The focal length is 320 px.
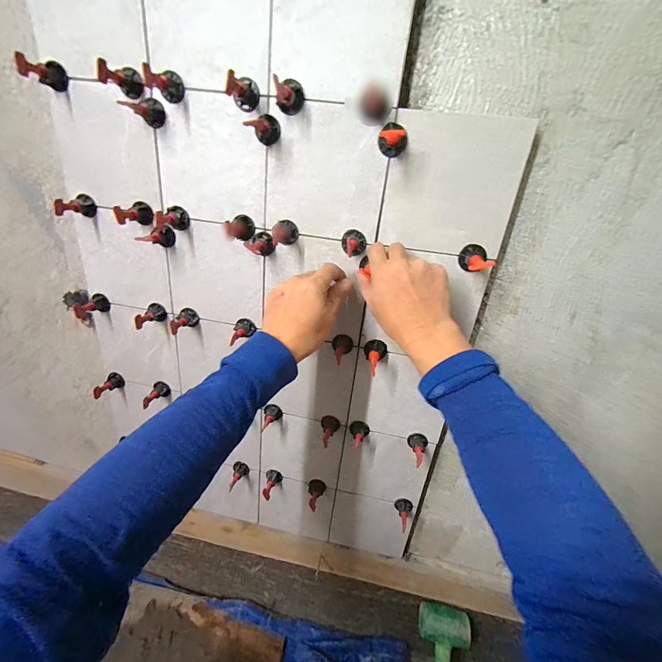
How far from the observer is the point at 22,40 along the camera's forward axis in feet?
1.329

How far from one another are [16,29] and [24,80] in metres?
0.055

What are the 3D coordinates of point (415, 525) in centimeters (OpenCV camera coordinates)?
(16.6, 38.0, 62.6)

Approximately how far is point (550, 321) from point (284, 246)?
1.232 feet

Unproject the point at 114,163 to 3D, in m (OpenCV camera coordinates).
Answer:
(-0.297, -0.229, 0.438)

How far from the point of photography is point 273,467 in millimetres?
602

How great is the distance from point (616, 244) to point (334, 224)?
34.3 cm

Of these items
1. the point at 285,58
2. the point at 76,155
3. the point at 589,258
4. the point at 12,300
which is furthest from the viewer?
the point at 12,300

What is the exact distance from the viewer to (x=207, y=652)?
0.757m

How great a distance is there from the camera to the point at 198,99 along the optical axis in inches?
15.30

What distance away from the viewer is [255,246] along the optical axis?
41.8 centimetres

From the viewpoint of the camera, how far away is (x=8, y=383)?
0.661 m

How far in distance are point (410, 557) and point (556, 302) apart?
562mm

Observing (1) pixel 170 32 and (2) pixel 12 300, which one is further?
(2) pixel 12 300

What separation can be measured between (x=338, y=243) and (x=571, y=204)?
28.1 cm

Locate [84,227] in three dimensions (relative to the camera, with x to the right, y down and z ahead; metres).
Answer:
(-0.367, -0.154, 0.477)

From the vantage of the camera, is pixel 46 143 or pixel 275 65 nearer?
pixel 275 65

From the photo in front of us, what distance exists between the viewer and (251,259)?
45.2 centimetres

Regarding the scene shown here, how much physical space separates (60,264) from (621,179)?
807 mm

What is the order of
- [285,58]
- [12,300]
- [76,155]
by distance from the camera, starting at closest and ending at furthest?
1. [285,58]
2. [76,155]
3. [12,300]

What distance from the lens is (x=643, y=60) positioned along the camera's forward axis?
0.324 m

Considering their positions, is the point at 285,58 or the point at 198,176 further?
the point at 198,176

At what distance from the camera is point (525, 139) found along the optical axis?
13.54 inches
